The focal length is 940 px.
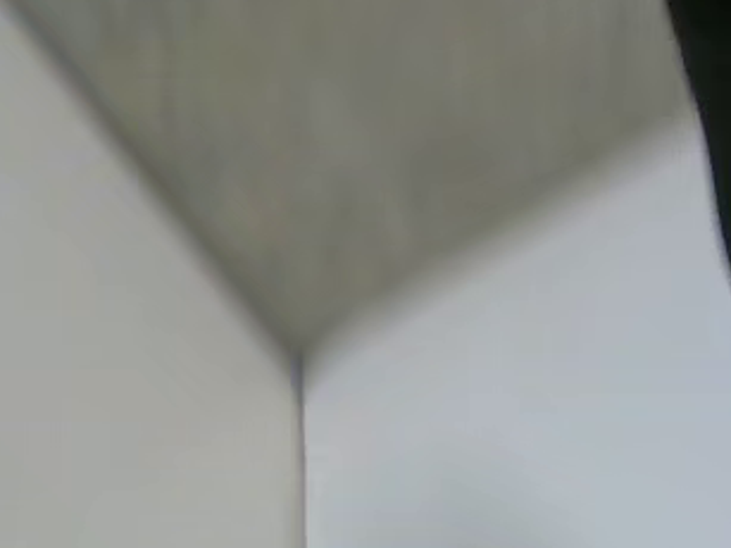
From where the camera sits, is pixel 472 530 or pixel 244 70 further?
pixel 244 70

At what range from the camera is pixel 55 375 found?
0.465 m

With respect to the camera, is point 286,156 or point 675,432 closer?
point 675,432

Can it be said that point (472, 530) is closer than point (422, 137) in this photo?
Yes

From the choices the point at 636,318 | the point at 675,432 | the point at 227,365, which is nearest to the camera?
the point at 675,432

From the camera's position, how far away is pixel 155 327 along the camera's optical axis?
1.974 ft

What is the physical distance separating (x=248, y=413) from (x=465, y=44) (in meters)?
0.303

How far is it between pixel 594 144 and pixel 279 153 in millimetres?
236

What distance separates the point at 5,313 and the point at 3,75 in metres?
0.223

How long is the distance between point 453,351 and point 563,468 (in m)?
0.169

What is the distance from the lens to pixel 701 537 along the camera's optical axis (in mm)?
403

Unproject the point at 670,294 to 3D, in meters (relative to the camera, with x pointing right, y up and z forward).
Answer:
(0.173, -0.011, 0.550)

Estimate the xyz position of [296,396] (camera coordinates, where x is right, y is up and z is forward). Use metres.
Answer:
(-0.054, -0.093, 0.718)

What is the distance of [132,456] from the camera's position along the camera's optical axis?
483 millimetres

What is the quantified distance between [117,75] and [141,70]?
0.059ft

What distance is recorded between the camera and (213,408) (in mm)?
595

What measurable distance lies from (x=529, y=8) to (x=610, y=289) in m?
0.216

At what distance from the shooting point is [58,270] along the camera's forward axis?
1.751ft

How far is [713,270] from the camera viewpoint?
1.784 ft

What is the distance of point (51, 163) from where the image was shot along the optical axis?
61.4cm

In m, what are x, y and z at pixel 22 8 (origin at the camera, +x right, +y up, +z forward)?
(-0.243, 0.188, 0.638)

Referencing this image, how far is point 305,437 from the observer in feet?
2.213

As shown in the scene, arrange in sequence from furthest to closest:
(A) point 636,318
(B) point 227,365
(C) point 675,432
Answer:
(B) point 227,365 > (A) point 636,318 > (C) point 675,432
